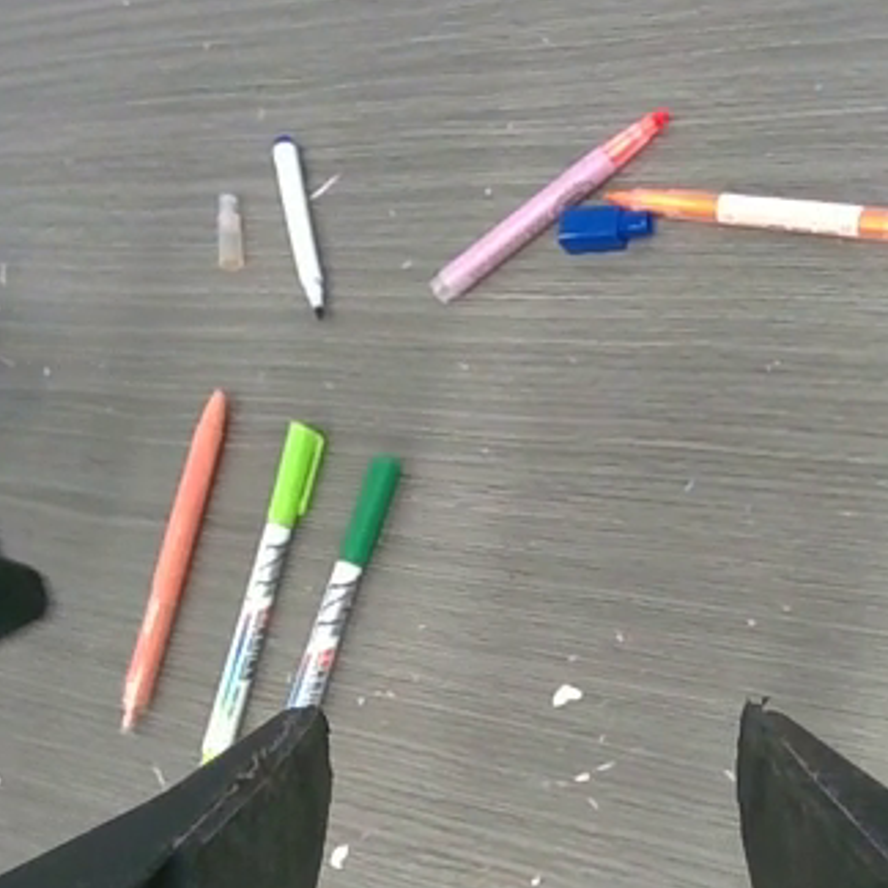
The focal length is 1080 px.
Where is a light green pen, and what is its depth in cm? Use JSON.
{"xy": [300, 459], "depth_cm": 41.9}
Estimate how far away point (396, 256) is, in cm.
42.7
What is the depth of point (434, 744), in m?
0.386
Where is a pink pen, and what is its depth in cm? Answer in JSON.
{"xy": [604, 160], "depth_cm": 38.5}
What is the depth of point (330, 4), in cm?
46.3
